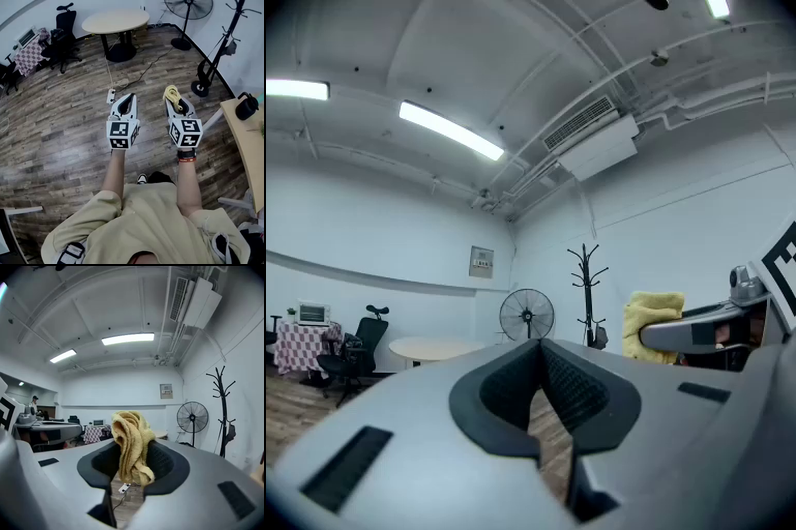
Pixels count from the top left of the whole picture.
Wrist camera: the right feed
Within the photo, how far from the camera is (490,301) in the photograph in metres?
2.93

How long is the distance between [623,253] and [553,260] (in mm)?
1096

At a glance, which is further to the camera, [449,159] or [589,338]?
[449,159]

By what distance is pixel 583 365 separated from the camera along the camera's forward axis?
0.07 m

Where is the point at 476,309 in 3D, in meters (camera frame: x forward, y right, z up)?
(2.742, -0.990, -0.802)

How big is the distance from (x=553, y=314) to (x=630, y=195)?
1.95 meters

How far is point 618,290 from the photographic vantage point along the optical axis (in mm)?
1671

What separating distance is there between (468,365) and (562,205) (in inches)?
107.73

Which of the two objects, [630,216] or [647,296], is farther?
[630,216]

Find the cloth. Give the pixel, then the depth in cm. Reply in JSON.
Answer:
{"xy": [634, 319], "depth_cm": 13.5}

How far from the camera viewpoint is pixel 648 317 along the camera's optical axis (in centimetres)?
12.8

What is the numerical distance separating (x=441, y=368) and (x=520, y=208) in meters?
3.30

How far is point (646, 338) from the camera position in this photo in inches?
4.84

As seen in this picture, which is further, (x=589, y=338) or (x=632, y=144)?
(x=632, y=144)

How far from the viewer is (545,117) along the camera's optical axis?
1.55 m

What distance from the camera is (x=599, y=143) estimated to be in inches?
56.81

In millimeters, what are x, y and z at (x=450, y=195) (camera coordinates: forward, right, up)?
(2573, -1479, 1271)

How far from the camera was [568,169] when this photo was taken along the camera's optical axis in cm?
186.8
